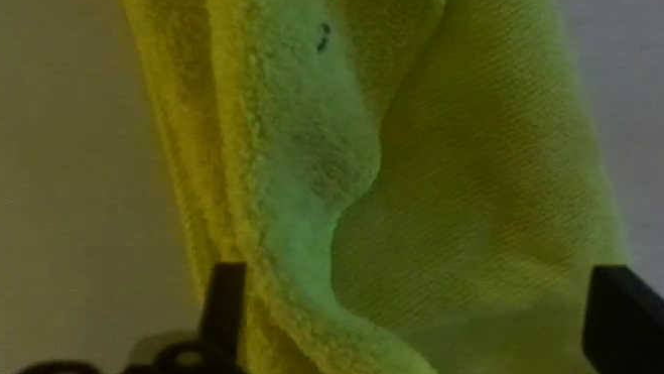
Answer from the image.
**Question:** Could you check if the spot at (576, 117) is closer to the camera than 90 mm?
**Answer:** no

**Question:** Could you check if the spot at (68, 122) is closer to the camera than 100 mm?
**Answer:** no

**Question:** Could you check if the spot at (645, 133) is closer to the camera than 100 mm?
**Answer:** no

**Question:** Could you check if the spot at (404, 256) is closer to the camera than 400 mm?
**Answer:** yes

